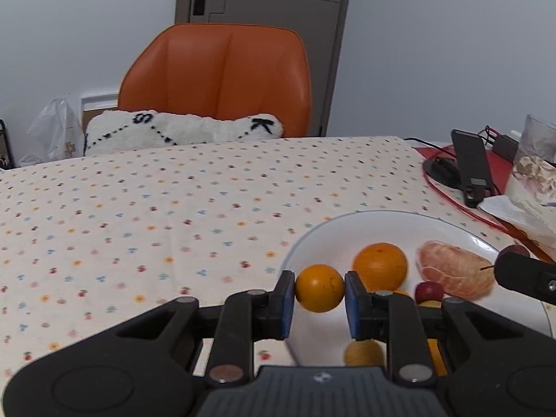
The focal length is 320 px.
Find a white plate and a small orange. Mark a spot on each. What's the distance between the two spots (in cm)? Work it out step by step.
White plate: at (318, 340), depth ≈ 19.0 cm
Small orange: at (318, 283), depth ≈ 13.9 cm
Gap across the image ≈ 5.1 cm
Depth gap = 19.0 − 13.9 = 5.1 cm
Straight-line distance = √(gap across the image² + depth gap²) = √(5.1² + 5.1²) = 7.2 cm
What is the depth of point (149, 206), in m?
0.296
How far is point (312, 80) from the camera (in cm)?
168.2
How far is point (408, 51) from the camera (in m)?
1.154
